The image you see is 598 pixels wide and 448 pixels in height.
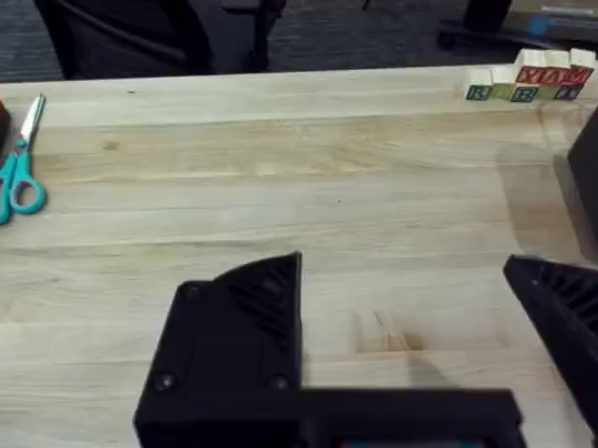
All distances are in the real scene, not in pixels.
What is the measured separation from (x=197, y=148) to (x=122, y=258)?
0.570ft

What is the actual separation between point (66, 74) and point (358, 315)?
1.186 meters

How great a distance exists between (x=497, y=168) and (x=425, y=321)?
0.753ft

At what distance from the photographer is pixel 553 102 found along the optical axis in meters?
0.625

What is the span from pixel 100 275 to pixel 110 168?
151 mm

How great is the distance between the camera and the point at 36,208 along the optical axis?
0.566 m

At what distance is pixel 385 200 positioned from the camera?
0.561 meters

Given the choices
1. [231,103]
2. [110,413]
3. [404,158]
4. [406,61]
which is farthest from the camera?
[406,61]

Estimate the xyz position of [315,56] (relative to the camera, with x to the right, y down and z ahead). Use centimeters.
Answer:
(7.0, -69.6, 189.1)

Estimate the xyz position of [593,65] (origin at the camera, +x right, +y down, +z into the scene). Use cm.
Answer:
(37.5, -20.2, 57.5)

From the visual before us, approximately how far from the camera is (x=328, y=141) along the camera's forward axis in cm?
60.6

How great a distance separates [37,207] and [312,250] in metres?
0.346

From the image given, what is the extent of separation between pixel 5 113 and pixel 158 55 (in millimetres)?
512

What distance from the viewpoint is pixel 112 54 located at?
114.6 cm

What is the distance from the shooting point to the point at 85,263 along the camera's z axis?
53.5 centimetres

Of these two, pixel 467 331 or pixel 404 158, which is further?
pixel 404 158

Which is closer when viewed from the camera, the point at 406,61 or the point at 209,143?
the point at 209,143

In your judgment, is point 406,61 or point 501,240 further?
point 406,61

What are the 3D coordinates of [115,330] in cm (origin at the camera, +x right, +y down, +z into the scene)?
(-20.0, 11.6, 49.6)

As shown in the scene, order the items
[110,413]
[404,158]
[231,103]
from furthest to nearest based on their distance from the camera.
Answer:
1. [231,103]
2. [404,158]
3. [110,413]

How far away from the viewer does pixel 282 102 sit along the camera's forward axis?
0.641 metres

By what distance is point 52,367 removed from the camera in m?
0.479

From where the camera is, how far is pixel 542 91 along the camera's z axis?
612 millimetres
